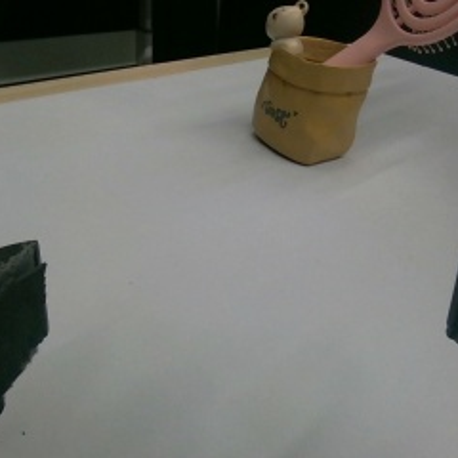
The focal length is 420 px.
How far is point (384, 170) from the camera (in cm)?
33.5
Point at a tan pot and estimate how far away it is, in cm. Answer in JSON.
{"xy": [312, 94], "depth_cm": 29.0}
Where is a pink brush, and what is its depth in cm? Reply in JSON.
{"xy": [416, 23], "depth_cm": 26.2}
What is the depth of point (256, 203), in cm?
27.8
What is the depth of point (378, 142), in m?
0.378
